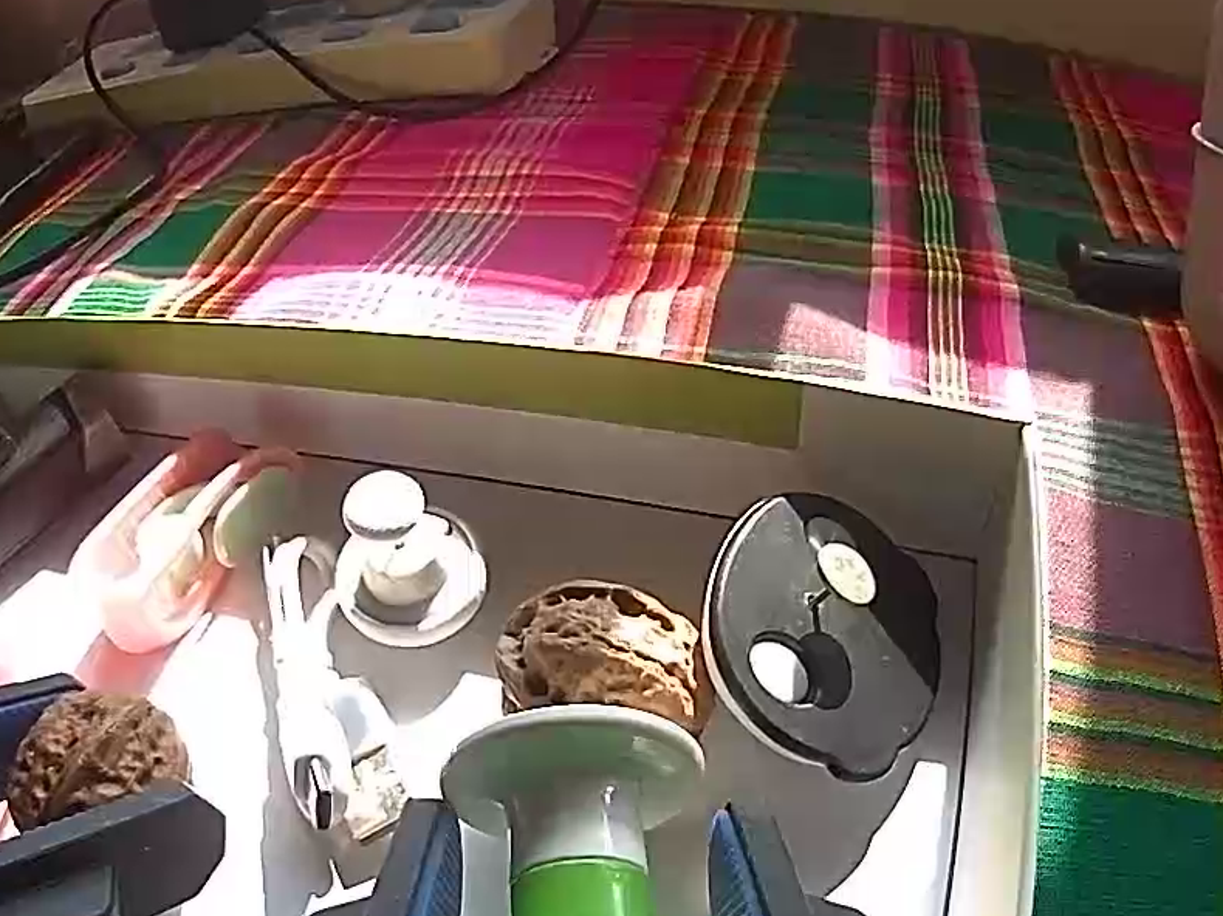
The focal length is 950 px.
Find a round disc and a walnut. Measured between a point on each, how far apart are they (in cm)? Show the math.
Round disc: pixel (621, 743), depth: about 11.2 cm
Walnut: pixel (87, 751), depth: about 12.6 cm
Gap across the image: about 7.8 cm
Depth gap = 12.6 - 11.2 = 1.4 cm
Total distance = sqrt(gap across the image^2 + depth gap^2) = sqrt(7.8^2 + 1.4^2) = 7.9 cm
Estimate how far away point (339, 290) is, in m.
0.24
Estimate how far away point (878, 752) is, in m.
0.13
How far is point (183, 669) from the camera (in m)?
0.17
